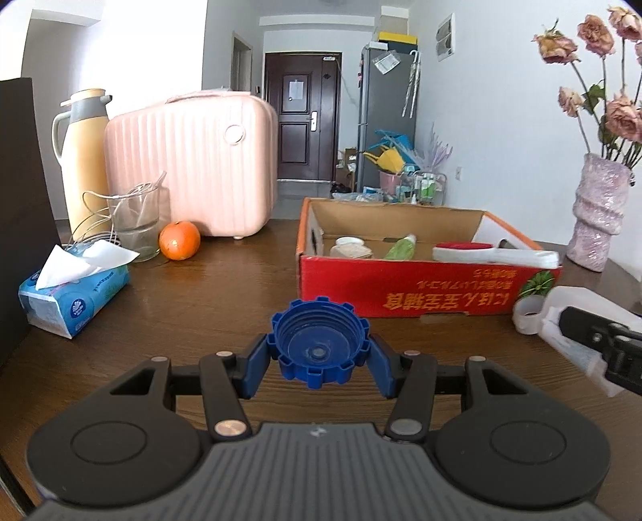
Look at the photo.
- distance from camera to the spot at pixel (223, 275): 383 millimetres
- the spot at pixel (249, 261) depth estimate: 425 millimetres
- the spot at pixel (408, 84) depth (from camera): 2469 millimetres
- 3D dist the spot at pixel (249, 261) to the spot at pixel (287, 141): 4480 millimetres
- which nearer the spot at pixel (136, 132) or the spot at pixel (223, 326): The spot at pixel (223, 326)
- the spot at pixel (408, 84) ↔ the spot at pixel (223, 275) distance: 2937 millimetres
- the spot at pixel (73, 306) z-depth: 238 millimetres
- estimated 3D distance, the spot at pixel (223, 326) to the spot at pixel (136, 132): 356 millimetres
